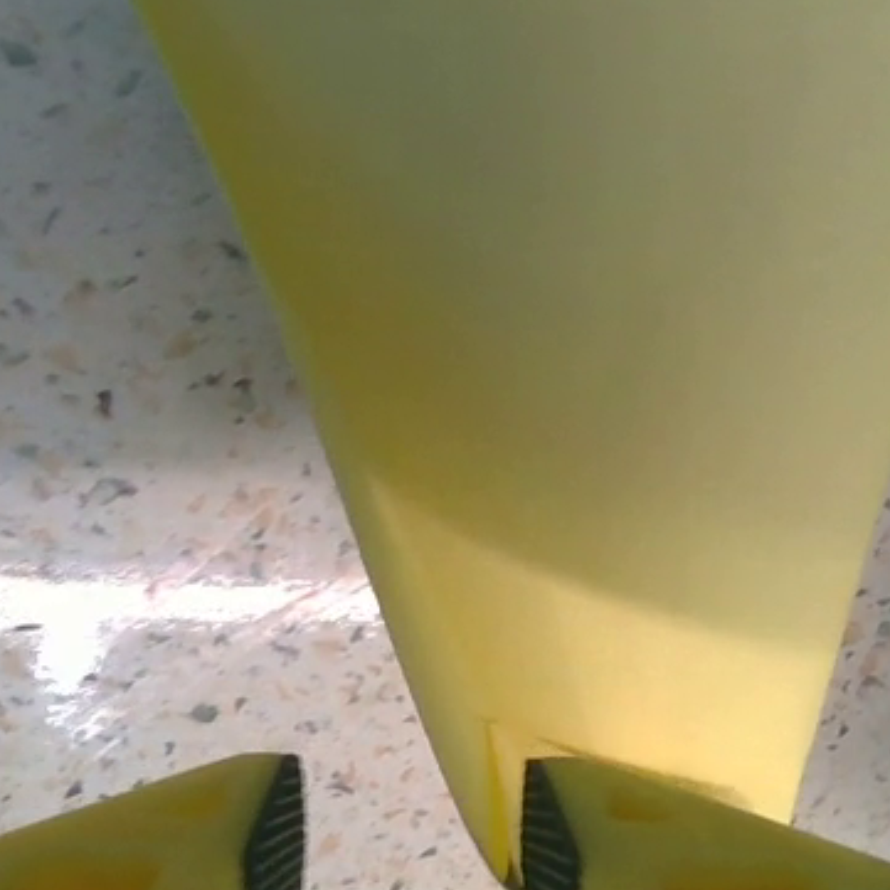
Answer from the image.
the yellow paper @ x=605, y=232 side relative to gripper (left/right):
right
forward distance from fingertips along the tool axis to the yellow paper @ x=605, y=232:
36 mm
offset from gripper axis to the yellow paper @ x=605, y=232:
right: 20 mm, up: 46 mm
